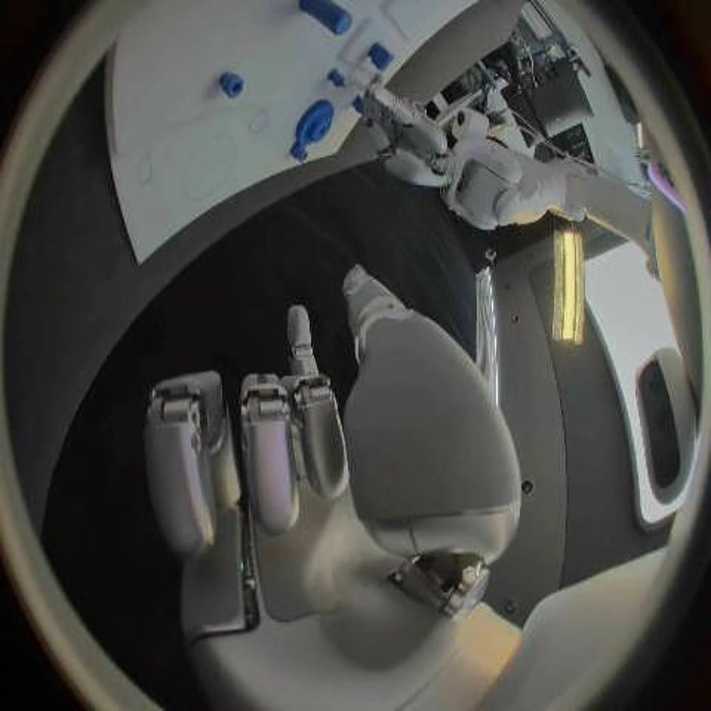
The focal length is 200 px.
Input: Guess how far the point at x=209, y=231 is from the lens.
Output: 9 inches.
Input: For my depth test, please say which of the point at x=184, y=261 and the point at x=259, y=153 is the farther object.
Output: The point at x=184, y=261.
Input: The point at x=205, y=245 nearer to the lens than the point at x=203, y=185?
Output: No.
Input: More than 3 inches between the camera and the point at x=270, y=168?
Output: Yes.
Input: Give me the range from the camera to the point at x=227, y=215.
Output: 9 inches.
